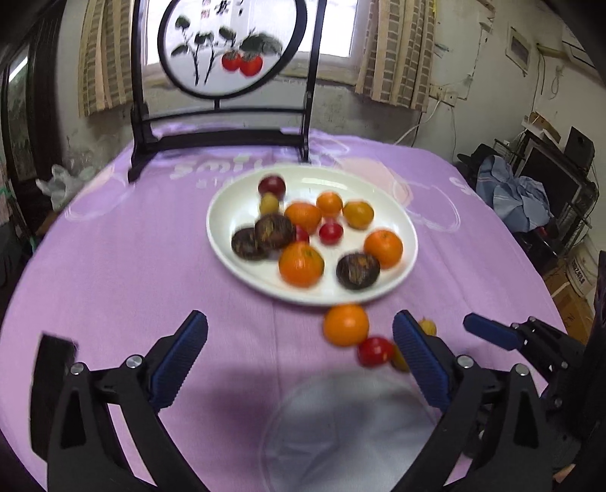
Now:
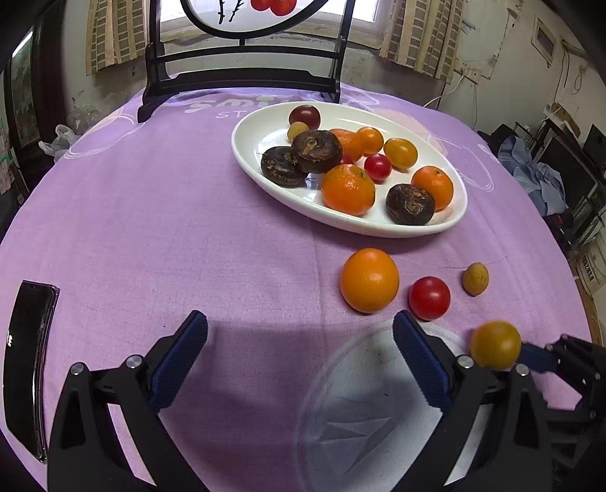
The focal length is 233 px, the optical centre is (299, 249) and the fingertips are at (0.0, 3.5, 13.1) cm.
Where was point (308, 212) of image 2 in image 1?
[265, 291]
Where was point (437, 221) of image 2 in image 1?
[385, 280]
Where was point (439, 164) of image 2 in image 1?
[394, 221]
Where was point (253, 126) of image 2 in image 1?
[226, 201]
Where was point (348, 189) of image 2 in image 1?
[297, 269]
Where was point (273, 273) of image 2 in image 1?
[241, 337]
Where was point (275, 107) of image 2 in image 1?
[245, 179]
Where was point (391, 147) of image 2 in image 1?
[348, 210]
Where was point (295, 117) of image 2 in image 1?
[263, 188]
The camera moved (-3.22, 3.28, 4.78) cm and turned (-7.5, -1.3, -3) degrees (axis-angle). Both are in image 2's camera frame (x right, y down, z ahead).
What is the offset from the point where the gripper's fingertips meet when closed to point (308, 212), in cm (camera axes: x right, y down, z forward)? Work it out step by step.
Match in image 1: (265, 291)
Lens distortion: small
Without the rotation = (265, 291) rotated by (7.5, 1.3, 3) degrees = (270, 258)
Shift in y = 258 - 212 = 46 px
Pixels from centre = 258 - 249 = 9 px
Depth = (focal length * move down - pixels from centre * move ahead) / shift = (233 * 3.28 - 9 * 4.78) / 46 = (764.24 - 43.02) / 46 = 721.22 / 46 = 15.7 cm
Right of the camera = (x - centre x) * depth / focal length = (308 - 299) * 15.7 / 233 = 0.6 cm
Down from the camera = (y - centre y) * depth / focal length = (212 - 249) * 15.7 / 233 = -2.5 cm
Offset = (right, down, depth) - fingertips = (0.6, -2.5, 15.7) - (0.0, 3.5, 13.1) = (0.6, -6.0, 2.6) cm
Between the fingers? no
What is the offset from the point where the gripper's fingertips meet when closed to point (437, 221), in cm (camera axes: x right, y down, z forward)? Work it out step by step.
Match in image 1: (385, 280)
Lens distortion: too large to triangulate
Depth by eye: about 18.0 cm
Right of the camera: about 12.3 cm
Down from the camera: about -2.4 cm
Offset = (right, down, depth) - fingertips = (12.3, -2.4, 18.0) - (0.0, 3.5, 13.1) = (12.3, -5.9, 4.9) cm
Between the fingers? no
